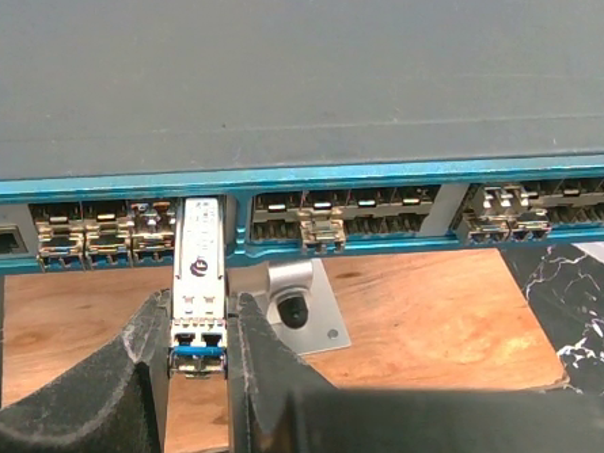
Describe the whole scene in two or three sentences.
A dark gripper holds a metal module with a white label at a row of ports on a piece of network equipment with a grey top and blue-edged front. Other metallic port fittings line the front panel. Below it are a wood-look surface, a silver metal piece with a dark rounded part, and a black marbled surface with white veins at the right.
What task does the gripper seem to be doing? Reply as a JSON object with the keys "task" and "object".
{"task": "inserting into or removing from a port", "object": "metal transceiver module"}
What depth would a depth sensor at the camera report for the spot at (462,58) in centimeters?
21.1cm from the camera.
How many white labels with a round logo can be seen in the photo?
Just one
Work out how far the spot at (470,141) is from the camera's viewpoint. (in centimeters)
That's 18.5cm.
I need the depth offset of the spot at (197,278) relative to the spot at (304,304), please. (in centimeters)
Something like -30.2cm.
